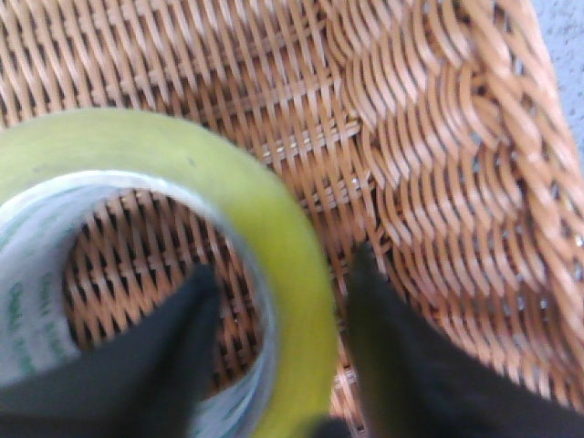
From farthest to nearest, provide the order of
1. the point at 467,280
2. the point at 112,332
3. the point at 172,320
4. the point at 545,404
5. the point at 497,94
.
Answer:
1. the point at 112,332
2. the point at 467,280
3. the point at 497,94
4. the point at 172,320
5. the point at 545,404

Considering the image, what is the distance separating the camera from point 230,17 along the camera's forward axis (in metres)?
0.167

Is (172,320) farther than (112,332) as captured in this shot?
No

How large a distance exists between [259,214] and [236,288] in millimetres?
63

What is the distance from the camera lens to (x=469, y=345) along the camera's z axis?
0.484 ft

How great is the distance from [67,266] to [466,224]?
13.8 cm

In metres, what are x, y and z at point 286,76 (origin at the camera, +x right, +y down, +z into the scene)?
(-0.002, -0.046, 0.167)

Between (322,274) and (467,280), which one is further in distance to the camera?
(467,280)

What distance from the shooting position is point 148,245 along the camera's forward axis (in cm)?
16.5

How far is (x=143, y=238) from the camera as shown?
164 millimetres

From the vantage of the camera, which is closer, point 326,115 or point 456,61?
point 456,61

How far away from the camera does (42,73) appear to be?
0.168m

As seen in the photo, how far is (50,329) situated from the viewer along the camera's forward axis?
15.4cm

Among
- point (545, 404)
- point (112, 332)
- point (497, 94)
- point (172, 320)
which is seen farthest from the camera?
point (112, 332)

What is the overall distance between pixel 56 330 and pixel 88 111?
0.087 meters

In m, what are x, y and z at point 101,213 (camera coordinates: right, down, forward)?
(-0.069, 0.005, 0.164)

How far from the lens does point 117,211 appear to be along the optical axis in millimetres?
164

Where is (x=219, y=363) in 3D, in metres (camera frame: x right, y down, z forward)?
(-0.027, 0.061, 0.166)

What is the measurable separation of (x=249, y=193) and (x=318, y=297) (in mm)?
32

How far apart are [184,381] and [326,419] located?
0.141 feet

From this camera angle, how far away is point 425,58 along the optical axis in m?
0.129

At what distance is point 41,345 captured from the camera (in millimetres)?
147

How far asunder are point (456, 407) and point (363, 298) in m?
0.046
